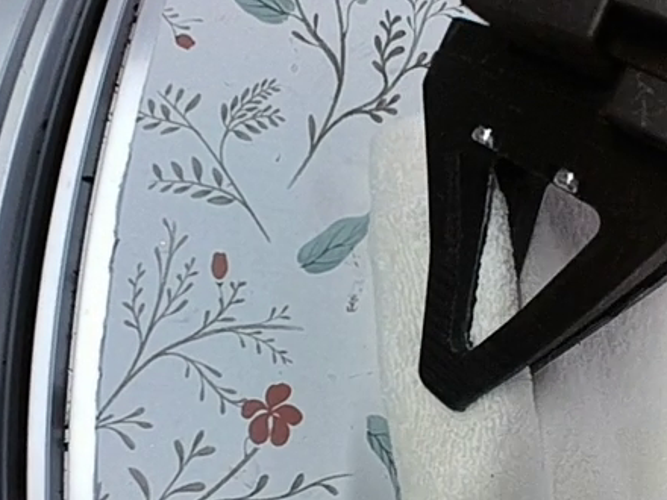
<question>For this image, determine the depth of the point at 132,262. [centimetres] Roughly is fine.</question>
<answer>Approximately 16 cm.</answer>
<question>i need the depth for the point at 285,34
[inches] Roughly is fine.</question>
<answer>It's about 7 in away.</answer>
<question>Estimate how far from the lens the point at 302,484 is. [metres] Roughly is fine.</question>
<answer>0.14 m or so.</answer>
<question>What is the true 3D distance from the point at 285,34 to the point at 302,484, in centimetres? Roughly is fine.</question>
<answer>Approximately 15 cm.</answer>
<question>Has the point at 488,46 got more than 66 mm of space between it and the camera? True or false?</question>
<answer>True.</answer>
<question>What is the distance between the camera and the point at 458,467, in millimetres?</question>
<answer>The depth is 115 mm.</answer>
